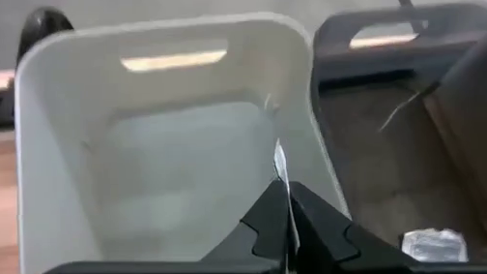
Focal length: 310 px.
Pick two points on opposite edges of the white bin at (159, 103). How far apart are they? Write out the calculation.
Physical size ≈ 13.6 cm
Edge pixels: (19, 169), (309, 110)
Apparent size = √((309 − 19)² + (169 − 110)²) = 296 px
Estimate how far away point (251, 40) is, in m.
0.169
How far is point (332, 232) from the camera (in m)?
0.069
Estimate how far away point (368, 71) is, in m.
0.231
